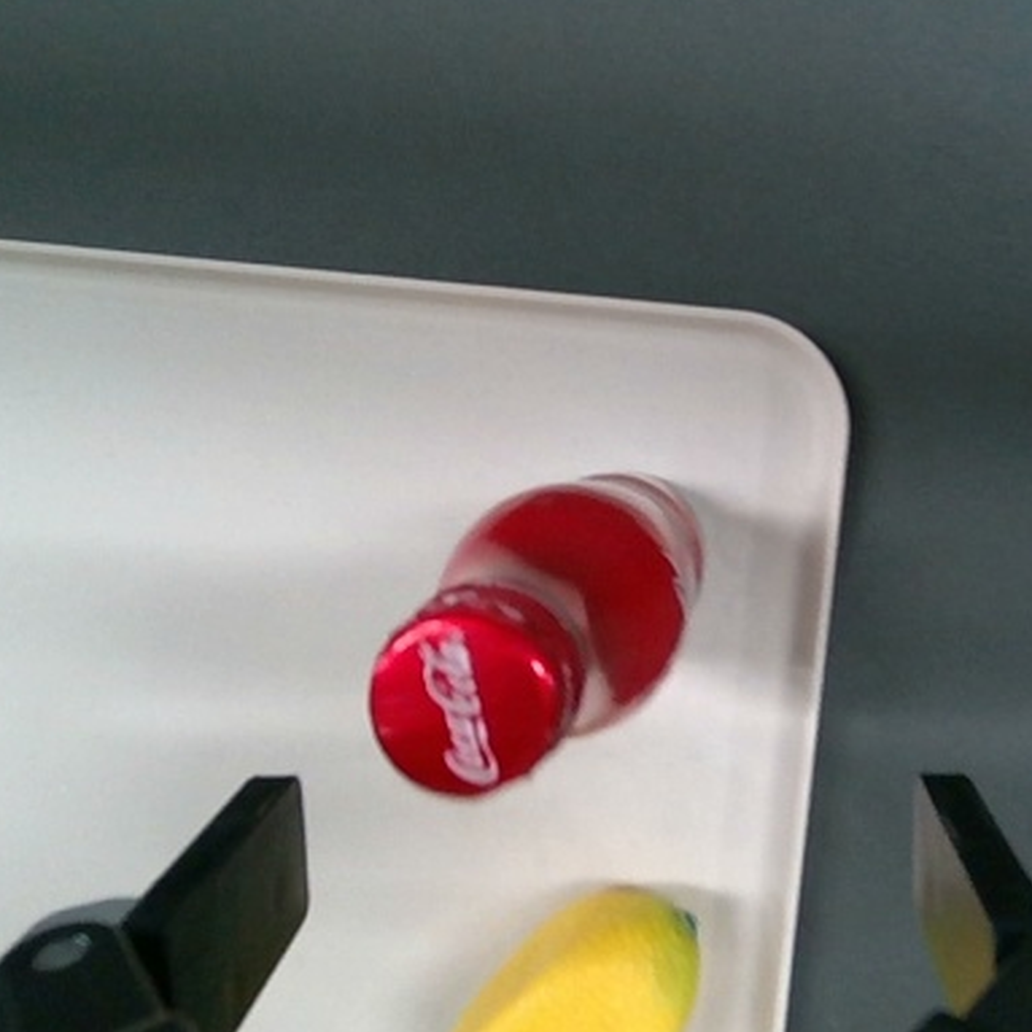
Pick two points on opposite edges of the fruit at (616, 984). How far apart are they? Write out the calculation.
Actual size ≈ 6.0 cm
Endpoints: (486, 984), (699, 984)
Size in the image = 699 - 486 = 213 px
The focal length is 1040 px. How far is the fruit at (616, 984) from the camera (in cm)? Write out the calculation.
Distance = focal length * actual size / size in the image = 1040 * 6.0 / 213 = 29.3 cm
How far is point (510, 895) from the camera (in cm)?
32.2
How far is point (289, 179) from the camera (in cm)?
33.0
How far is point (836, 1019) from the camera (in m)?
0.321
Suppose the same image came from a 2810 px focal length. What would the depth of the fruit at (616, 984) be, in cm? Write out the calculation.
Distance = focal length * actual size / size in the image = 2810 * 6.0 / 213 = 79.2 cm
